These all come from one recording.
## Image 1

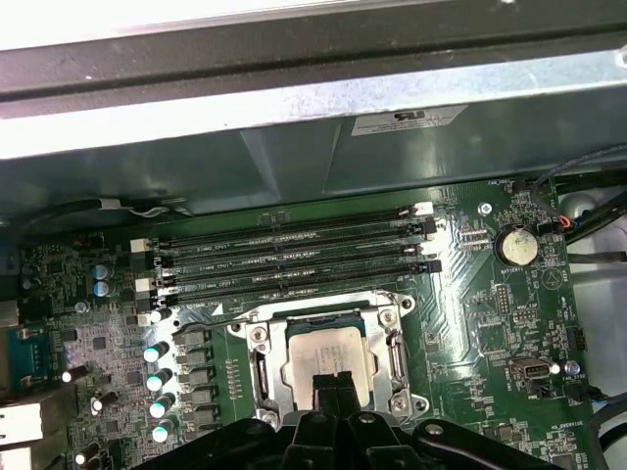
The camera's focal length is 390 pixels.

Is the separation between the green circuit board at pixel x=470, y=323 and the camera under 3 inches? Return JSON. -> {"answer": false}
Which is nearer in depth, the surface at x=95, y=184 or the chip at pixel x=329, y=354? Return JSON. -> {"answer": "surface at x=95, y=184"}
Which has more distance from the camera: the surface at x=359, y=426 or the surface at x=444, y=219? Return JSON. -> {"answer": "surface at x=444, y=219"}
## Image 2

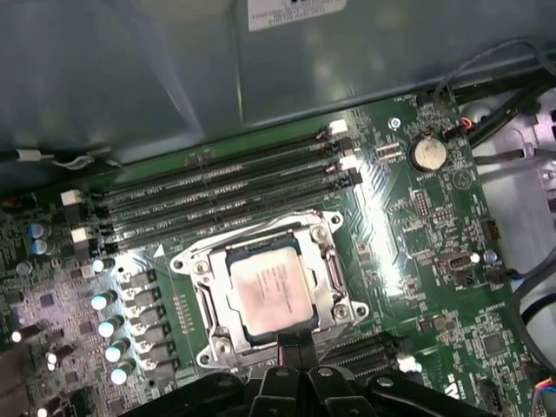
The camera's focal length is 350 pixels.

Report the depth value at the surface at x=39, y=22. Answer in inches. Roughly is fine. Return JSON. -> {"answer_in": 3}
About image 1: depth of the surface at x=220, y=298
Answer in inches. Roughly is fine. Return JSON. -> {"answer_in": 8}
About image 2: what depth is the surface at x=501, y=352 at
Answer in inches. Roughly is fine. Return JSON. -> {"answer_in": 8}
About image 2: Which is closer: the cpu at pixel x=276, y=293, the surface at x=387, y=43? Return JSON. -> {"answer": "surface at x=387, y=43"}
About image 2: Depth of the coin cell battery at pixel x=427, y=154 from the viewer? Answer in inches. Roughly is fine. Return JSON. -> {"answer_in": 8}
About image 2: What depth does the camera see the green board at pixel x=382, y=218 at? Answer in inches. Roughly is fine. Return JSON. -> {"answer_in": 8}
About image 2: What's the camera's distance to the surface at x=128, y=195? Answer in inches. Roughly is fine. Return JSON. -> {"answer_in": 8}
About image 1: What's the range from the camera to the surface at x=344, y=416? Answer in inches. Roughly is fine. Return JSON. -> {"answer_in": 5}
